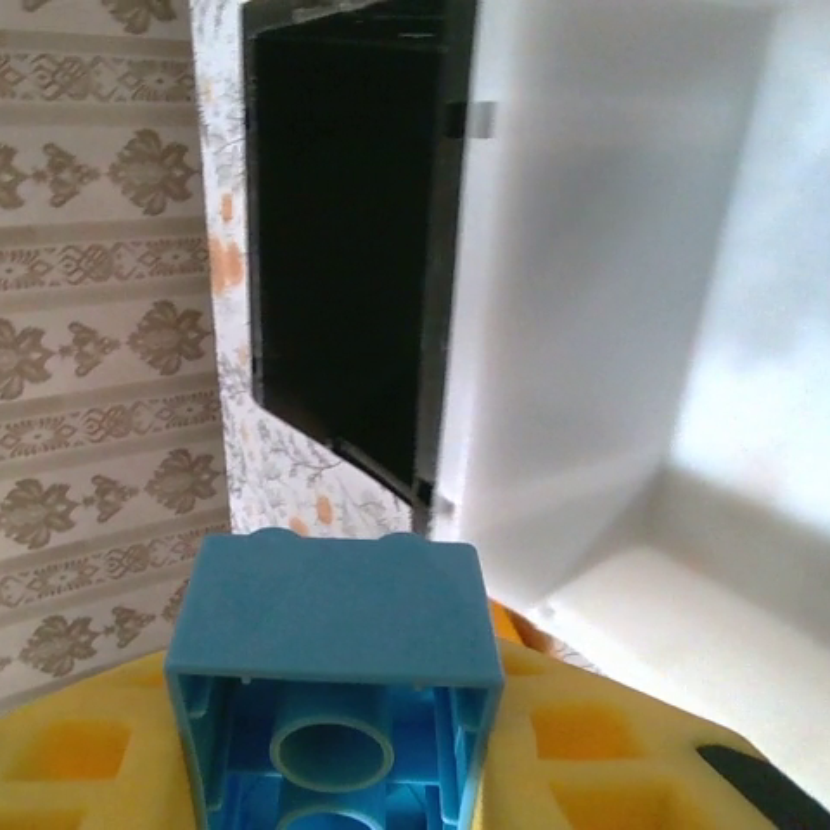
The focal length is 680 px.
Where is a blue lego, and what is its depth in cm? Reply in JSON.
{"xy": [336, 673], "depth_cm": 6.6}
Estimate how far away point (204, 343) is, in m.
0.630
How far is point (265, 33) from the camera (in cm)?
21.0
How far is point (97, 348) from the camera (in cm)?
58.5
